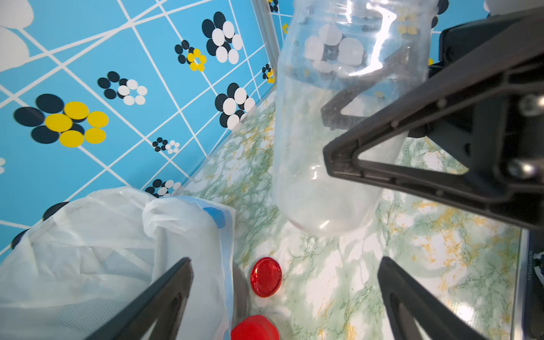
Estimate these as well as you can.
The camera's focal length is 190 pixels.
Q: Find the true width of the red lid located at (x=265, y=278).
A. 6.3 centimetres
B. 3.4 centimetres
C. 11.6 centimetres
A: A
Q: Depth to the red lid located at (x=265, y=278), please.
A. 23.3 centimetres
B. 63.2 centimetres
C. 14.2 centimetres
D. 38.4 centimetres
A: D
